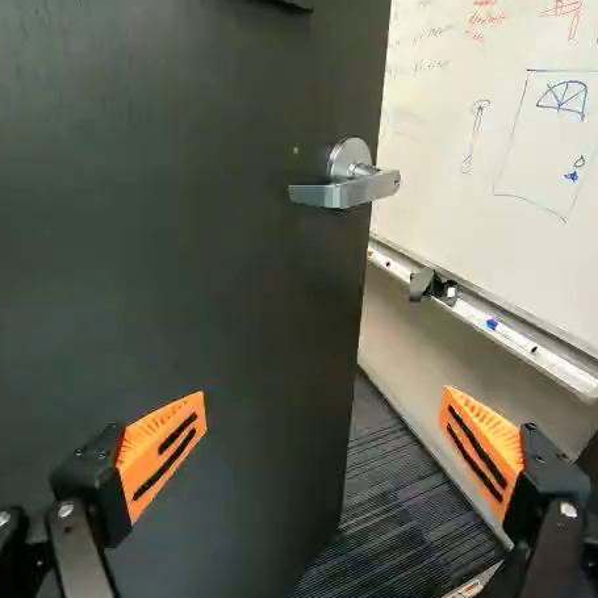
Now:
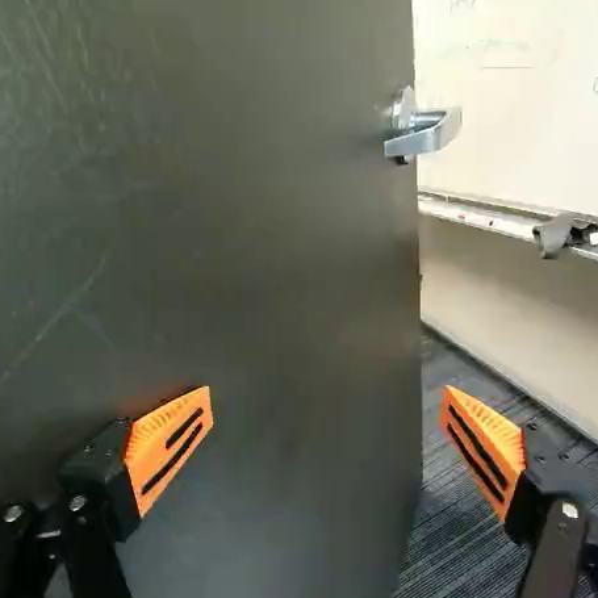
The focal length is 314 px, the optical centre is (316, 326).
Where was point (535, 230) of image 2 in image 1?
[411, 276]
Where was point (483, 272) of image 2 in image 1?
[391, 307]
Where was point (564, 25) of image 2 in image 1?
[448, 111]
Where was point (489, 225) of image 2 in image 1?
[385, 265]
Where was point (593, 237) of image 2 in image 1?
[450, 290]
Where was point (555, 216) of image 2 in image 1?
[427, 267]
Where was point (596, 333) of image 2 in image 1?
[459, 374]
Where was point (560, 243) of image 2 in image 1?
[422, 290]
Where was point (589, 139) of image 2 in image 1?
[455, 209]
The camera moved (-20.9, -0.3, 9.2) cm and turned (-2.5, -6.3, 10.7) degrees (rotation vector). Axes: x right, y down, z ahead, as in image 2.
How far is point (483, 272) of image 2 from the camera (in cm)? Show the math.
Match in image 1: (391, 307)
Lens distortion: small
Corrected for the turn = (391, 307) rotated by (2.5, 6.3, -10.7) degrees = (422, 275)
Disparity in x = 422 - 483 = -61 px
Pixels from centre = 422 - 316 = 106 px
Depth = (focal length × move right - pixels from centre × move ahead) / disparity = (314 × (-20.9) - 106 × 9.2) / (-61) = (-6562.6 - 975.2) / (-61) = -7537.8 / (-61) = 123.6 cm
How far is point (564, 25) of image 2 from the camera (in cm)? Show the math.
Match in image 1: (448, 111)
Lens distortion: too large to triangulate
Estimated depth ≈ 60.8 cm
